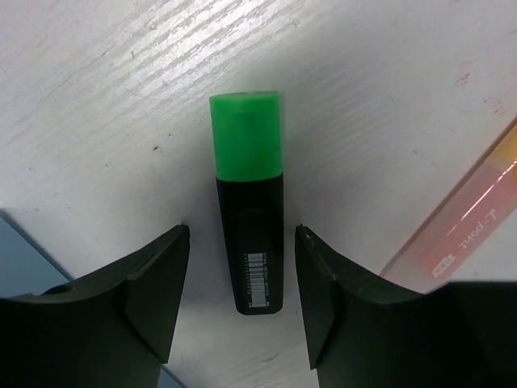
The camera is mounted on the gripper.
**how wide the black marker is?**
approximately 2.6 centimeters

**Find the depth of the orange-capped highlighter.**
approximately 13.2 centimeters

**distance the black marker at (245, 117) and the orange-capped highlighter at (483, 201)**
approximately 10.6 centimeters

